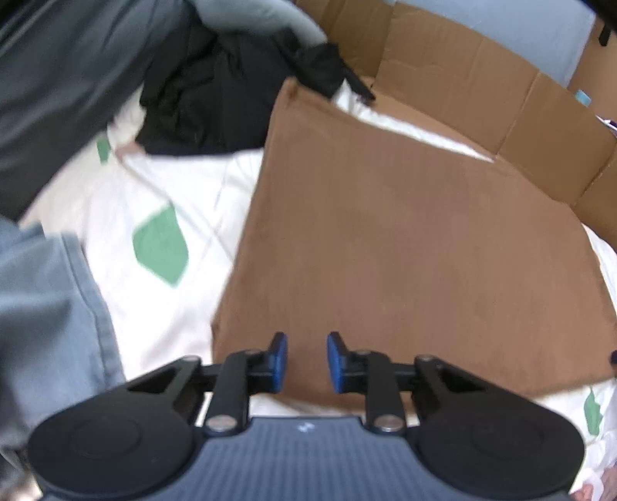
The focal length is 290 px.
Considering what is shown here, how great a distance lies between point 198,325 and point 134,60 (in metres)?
0.342

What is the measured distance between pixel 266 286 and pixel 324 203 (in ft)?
0.319

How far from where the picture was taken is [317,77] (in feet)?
0.907

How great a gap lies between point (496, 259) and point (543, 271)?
0.285ft

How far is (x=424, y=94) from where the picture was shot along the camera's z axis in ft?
1.425

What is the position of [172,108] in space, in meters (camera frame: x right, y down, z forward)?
(-0.154, -0.188, 0.268)

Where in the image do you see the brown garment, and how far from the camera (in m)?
[417, 239], 0.255 m

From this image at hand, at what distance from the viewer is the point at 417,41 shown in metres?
0.363

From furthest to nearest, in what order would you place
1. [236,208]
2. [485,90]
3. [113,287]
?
[485,90] > [236,208] > [113,287]

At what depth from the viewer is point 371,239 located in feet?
0.810

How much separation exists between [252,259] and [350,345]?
3.86 inches

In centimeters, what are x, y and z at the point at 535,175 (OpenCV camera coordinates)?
(43.2, -17.7, 38.2)

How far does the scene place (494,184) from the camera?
324mm

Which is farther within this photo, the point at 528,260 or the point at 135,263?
the point at 528,260

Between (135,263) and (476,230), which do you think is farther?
(476,230)

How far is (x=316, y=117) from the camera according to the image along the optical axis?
0.285 metres

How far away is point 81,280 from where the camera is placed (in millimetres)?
187

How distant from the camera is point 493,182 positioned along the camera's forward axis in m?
0.326
